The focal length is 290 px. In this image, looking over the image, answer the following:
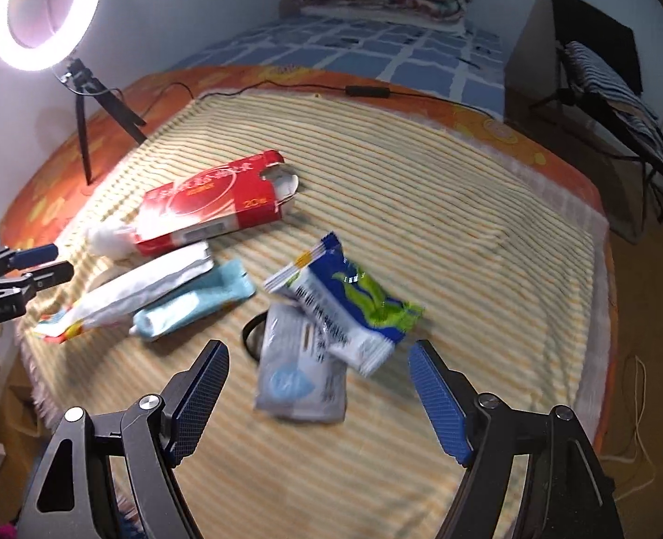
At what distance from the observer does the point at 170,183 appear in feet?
0.776

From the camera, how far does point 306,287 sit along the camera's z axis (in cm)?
17.4

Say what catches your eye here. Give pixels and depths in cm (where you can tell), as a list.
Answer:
- dark ring (247, 332)
- black cable (367, 91)
- small tripod (82, 128)
- ring light (45, 12)
- grey sachet (298, 377): 16.6 cm

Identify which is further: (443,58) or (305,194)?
(443,58)

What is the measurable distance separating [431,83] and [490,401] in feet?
1.795

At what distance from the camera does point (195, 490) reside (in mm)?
133

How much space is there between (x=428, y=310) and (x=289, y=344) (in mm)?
96

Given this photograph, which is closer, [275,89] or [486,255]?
[486,255]

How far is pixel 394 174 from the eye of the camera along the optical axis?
0.834 ft

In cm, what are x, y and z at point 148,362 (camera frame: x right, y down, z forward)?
(-13.6, 7.0, 17.5)

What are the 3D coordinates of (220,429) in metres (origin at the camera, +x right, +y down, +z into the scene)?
(-0.070, 0.103, 0.155)

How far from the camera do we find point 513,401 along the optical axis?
0.512 ft

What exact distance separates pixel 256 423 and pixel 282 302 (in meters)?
0.084

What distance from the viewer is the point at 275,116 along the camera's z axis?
0.306 metres

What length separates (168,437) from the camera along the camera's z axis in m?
0.059

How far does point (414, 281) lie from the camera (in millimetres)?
202

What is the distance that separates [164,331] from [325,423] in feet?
0.412

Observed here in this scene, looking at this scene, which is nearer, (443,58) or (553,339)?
(553,339)
